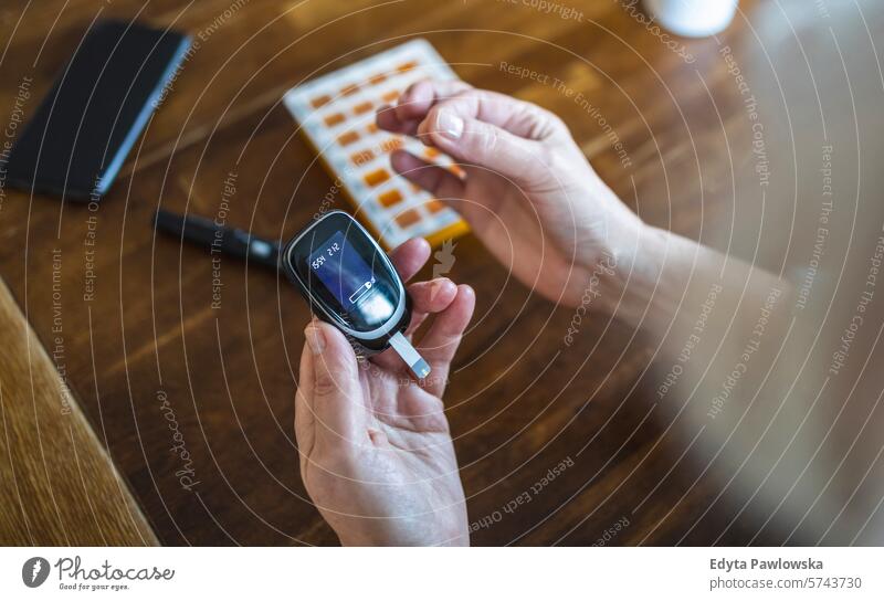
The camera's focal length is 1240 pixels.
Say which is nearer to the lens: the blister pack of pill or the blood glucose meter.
The nearer one is the blood glucose meter.
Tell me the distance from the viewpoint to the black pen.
Maybe 69.7 cm.
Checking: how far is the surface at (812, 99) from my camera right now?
Roughly 73.0 cm from the viewpoint.
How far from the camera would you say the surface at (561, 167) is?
Maybe 70.9 cm.
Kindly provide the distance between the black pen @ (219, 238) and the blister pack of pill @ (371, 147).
About 10.3 cm.
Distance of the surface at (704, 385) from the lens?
Estimated at 66.7 cm.
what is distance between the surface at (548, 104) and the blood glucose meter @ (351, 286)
20.5 cm
